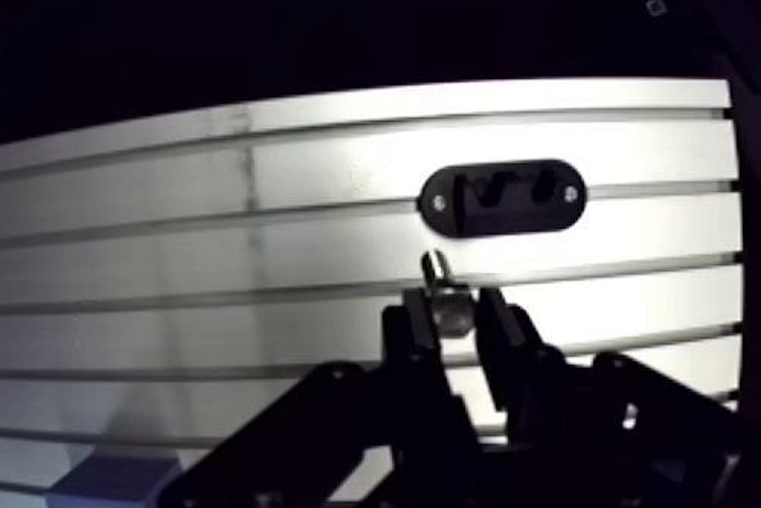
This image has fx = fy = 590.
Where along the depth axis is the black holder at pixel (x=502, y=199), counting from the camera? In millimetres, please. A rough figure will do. 332 mm.
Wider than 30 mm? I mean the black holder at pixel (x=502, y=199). Yes.
